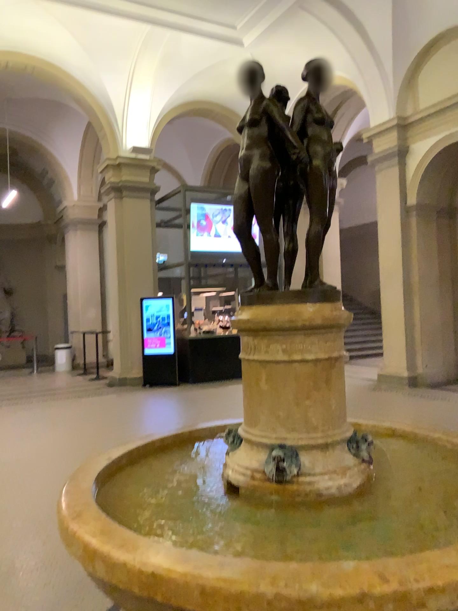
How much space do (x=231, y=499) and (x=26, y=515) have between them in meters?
2.39

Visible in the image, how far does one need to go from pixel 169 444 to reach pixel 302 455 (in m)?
1.05

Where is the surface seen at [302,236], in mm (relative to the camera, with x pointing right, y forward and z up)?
(317, 2145, 264)

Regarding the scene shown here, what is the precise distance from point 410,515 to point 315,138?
1.55 meters

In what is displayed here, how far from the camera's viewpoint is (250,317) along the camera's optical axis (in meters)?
2.06

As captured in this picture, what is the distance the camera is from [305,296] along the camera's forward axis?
2039 millimetres

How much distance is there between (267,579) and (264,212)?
1.33 m

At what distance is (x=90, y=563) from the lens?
1.54 meters

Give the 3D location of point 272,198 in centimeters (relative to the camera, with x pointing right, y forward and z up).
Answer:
(18, 208, 41)

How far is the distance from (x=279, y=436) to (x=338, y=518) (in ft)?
1.23

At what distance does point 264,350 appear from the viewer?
2059 millimetres

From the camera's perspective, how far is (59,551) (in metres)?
3.24

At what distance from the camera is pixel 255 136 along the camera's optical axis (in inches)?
86.3

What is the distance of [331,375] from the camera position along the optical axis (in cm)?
207

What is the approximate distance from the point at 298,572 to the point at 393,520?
74 cm

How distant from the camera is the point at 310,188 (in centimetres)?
211

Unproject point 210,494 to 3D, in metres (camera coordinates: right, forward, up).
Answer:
(-0.08, 2.17, -0.84)

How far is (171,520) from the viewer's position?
2.00m
